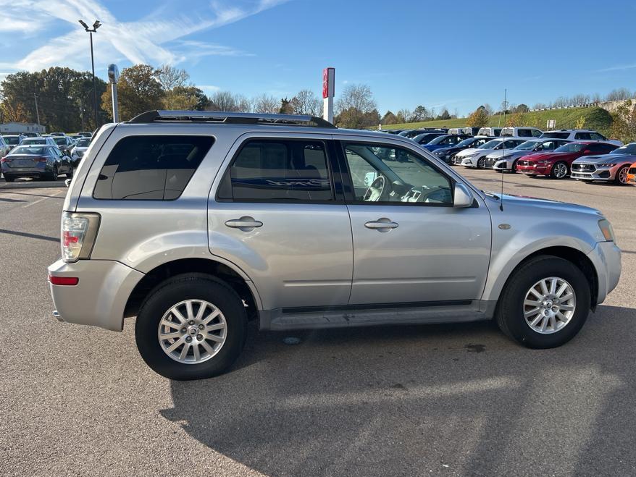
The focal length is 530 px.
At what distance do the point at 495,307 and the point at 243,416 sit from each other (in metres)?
2.36

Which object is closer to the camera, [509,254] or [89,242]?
[89,242]

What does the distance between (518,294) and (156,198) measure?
302 centimetres

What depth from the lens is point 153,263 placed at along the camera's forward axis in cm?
378

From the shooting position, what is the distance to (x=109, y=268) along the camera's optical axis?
12.3 feet

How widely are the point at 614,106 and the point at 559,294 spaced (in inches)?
3185

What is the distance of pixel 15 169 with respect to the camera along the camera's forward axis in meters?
20.0

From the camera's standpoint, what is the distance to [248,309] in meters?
4.51

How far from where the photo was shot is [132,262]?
3749mm

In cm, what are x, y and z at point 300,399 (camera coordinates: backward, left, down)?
(-367, 13, 113)

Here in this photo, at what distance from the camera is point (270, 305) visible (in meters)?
4.06

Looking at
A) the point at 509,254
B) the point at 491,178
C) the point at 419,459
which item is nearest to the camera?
the point at 419,459

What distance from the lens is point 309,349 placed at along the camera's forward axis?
15.0 feet

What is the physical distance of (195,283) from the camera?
12.6ft

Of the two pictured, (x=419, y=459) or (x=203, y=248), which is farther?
(x=203, y=248)

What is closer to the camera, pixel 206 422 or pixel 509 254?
pixel 206 422

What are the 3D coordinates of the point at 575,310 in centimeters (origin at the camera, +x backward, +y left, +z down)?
(-457, -219, 62)

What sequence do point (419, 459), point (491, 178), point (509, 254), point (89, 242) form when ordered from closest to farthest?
point (419, 459)
point (89, 242)
point (509, 254)
point (491, 178)

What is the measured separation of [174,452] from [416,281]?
2246 millimetres

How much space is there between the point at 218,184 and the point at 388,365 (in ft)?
6.45

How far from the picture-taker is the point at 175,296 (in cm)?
381

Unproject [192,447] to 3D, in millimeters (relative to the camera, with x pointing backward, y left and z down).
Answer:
(-3094, 746, 1242)

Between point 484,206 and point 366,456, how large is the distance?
2334 millimetres
